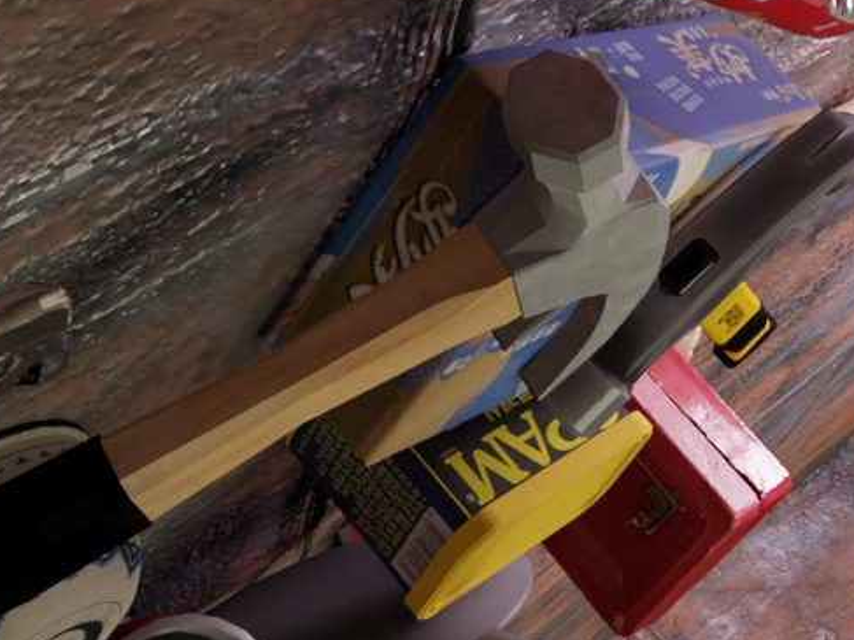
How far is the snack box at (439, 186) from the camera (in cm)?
65.5
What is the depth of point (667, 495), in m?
0.934
